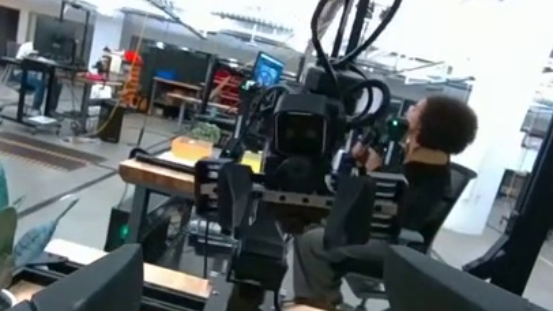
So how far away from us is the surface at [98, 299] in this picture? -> 2.9 in
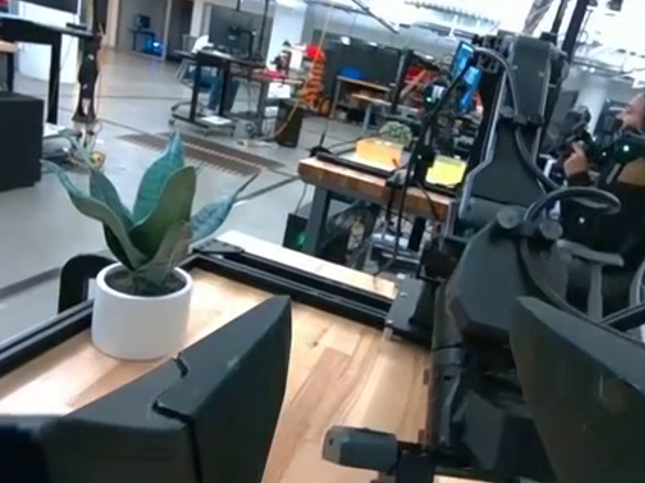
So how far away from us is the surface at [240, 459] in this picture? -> 3.0 in
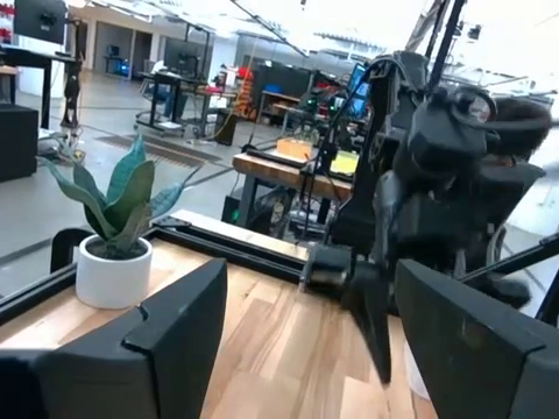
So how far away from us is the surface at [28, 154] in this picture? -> 125.5 in
